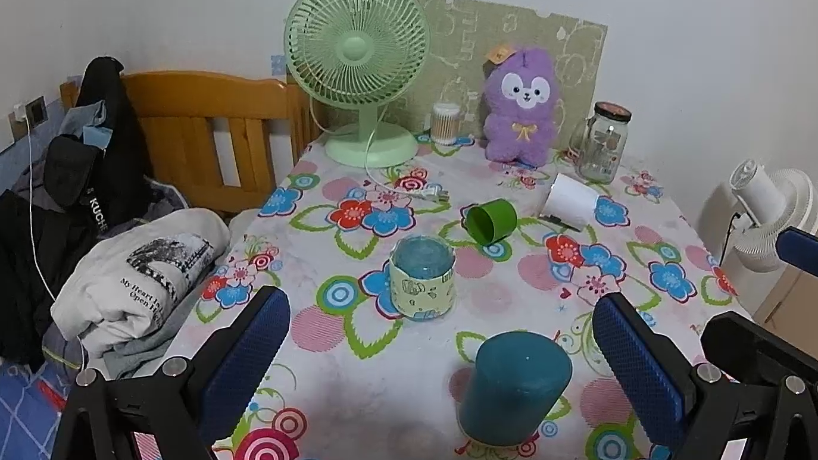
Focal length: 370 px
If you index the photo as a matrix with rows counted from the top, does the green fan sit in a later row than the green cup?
no
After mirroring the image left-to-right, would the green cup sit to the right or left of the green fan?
left
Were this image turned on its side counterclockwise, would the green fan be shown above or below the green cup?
below
